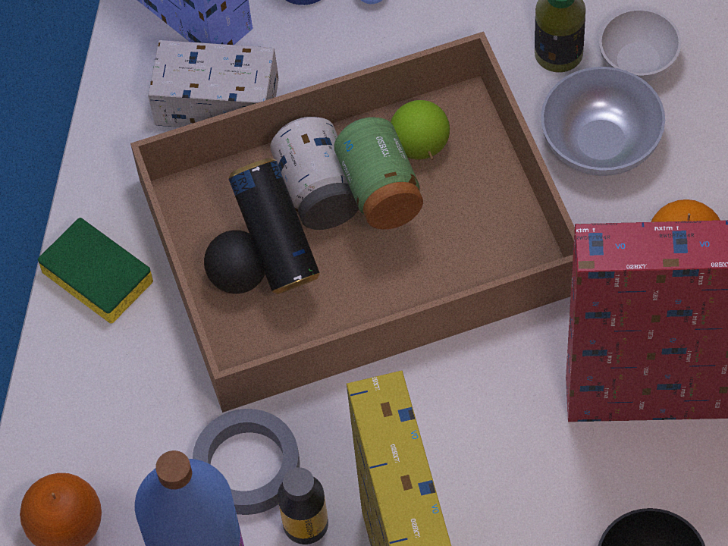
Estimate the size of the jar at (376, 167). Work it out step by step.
Actual span ≈ 11.9 cm
Endpoints: (356, 120), (401, 225)
Span in the image = √((401 − 356)² + (225 − 120)²) = 114 px
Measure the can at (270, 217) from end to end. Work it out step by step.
Actual span ≈ 13.5 cm
Endpoints: (250, 164), (297, 287)
Span in the image = √((297 − 250)² + (287 − 164)²) = 132 px
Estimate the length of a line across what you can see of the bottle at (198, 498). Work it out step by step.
Actual span ≈ 8.6 cm
Endpoints: (136, 498), (232, 498)
Span in the image = 232 − 136 = 96 px
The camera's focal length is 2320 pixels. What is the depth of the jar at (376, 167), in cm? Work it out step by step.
Distance = focal length × actual span ÷ span in the image = 2320 × 11.9 ÷ 114 = 242.2 cm
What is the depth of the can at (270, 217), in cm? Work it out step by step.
Distance = focal length × actual span ÷ span in the image = 2320 × 13.5 ÷ 132 = 237.3 cm
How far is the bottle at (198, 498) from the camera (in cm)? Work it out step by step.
Distance = focal length × actual span ÷ span in the image = 2320 × 8.6 ÷ 96 = 207.8 cm
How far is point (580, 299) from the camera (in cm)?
212.8
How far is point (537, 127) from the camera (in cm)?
253.0
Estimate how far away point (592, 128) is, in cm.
252.1
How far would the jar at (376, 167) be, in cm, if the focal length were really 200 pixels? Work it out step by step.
Distance = focal length × actual span ÷ span in the image = 200 × 11.9 ÷ 114 = 20.9 cm
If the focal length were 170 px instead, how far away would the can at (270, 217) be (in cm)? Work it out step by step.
Distance = focal length × actual span ÷ span in the image = 170 × 13.5 ÷ 132 = 17.4 cm
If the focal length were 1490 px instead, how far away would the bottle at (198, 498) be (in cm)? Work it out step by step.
Distance = focal length × actual span ÷ span in the image = 1490 × 8.6 ÷ 96 = 133.5 cm
